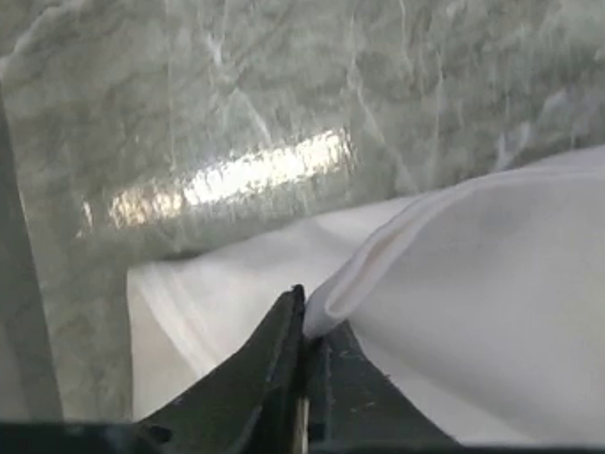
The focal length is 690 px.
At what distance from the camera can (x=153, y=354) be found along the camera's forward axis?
9.32 inches

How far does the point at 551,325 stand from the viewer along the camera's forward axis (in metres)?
0.184

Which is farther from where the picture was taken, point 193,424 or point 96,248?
point 96,248

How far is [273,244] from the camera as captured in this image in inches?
8.91

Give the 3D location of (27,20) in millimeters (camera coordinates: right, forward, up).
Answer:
(-93, 240, 70)

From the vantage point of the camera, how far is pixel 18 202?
0.247 metres

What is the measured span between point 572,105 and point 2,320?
211mm

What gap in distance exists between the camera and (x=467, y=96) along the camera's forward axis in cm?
22.5

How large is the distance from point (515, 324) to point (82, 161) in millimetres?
154

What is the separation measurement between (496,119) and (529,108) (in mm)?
11

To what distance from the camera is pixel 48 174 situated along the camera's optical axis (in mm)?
245

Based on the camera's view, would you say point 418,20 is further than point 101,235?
No

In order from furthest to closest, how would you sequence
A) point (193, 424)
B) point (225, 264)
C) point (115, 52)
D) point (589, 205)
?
point (115, 52) > point (225, 264) > point (589, 205) > point (193, 424)

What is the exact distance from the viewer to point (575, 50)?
0.219 metres

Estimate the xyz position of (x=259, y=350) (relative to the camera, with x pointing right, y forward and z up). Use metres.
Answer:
(-0.007, 0.108, -0.019)

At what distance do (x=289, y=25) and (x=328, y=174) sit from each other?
51 millimetres

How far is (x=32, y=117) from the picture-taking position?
243 millimetres

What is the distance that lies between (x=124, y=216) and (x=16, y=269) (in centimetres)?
4.4

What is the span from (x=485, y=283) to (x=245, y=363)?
9.3cm

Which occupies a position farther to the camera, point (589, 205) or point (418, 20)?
point (418, 20)

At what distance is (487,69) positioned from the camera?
0.223 metres

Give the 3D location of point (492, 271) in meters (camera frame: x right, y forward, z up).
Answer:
(0.050, 0.177, -0.011)

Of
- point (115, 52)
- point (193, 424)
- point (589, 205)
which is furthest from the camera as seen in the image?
point (115, 52)
